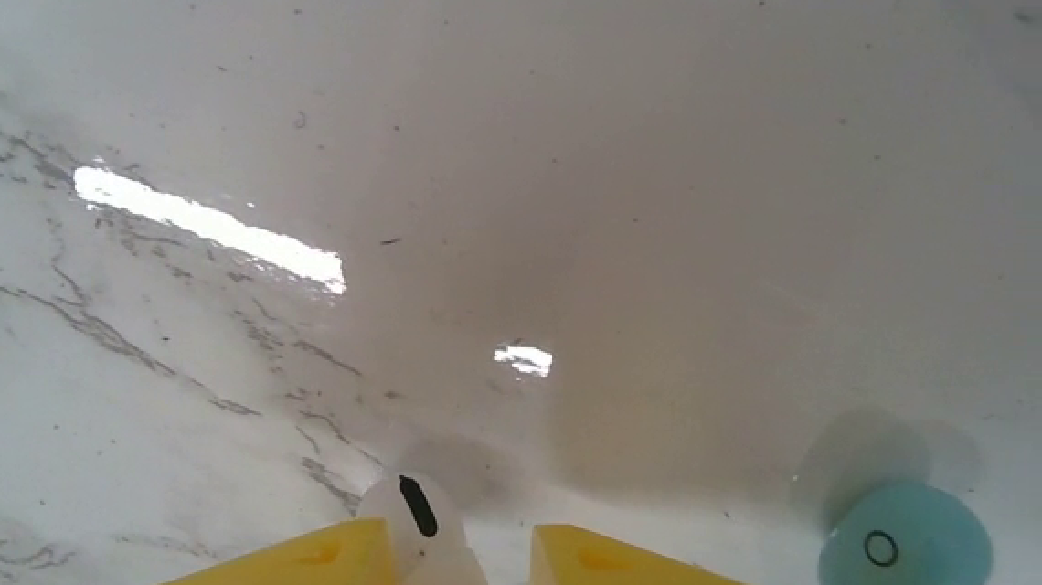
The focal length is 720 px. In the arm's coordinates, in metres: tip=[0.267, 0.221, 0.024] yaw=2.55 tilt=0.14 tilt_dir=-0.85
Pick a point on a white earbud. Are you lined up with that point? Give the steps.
White earbud: at (421, 556)
Spot straight below the gripper: (478, 484)
Gap right in the image: about -0.007 m
Gap up in the image: about -0.004 m
Image right, in the arm's axes = (cos(yaw), sin(yaw)) = (cos(2.55), sin(2.55)) = (-0.830, 0.558)
Image up, in the arm's axes = (-sin(yaw), cos(yaw)) = (-0.558, -0.830)
Move = gap right * image right + gap up * image up = -0.007 * (-0.830, 0.558) + (-0.004) * (-0.558, -0.830) = (0.008, -0.001) m
Goal = tip + move = (0.267, 0.221) + (0.008, -0.001) = (0.275, 0.220) m
Length of the move = sqrt(0.008^2 + (-0.001)^2) = 0.008 m
Lined up (within 0.02 m)? 0.008 < 0.02, so yes
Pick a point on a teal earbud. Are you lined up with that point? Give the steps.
Teal earbud: at (905, 560)
Spot straight below the gripper: (478, 484)
Gap right in the image: about 0.053 m
Gap up in the image: about 0.003 m
Image right, in the arm's axes = (cos(yaw), sin(yaw)) = (cos(2.55), sin(2.55)) = (-0.830, 0.558)
Image up, in the arm's axes = (-sin(yaw), cos(yaw)) = (-0.558, -0.830)
Move = gap right * image right + gap up * image up = 0.053 * (-0.830, 0.558) + 0.003 * (-0.558, -0.830) = (-0.046, 0.027) m
Goal = tip + move = (0.267, 0.221) + (-0.046, 0.027) = (0.221, 0.248) m
Length of the move = sqrt((-0.046)^2 + 0.027^2) = 0.053 m
Lined up (within 0.02 m)? 0.053 >= 0.02, so no
